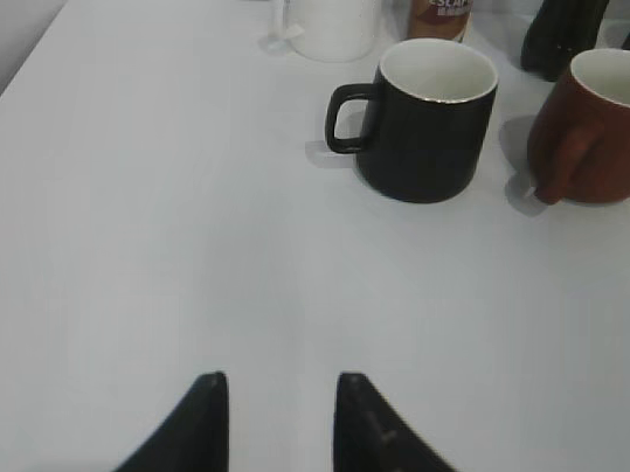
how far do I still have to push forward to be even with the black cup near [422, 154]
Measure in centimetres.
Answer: About 29.6 centimetres, forward only.
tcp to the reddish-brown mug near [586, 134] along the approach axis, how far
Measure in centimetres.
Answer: 28.7 centimetres ahead.
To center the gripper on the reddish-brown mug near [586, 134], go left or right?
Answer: The reddish-brown mug near [586, 134]? right.
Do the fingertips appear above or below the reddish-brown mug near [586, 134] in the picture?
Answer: The fingertips appear below the reddish-brown mug near [586, 134] in the picture.
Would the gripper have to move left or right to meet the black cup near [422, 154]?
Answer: It's right for the black cup near [422, 154].
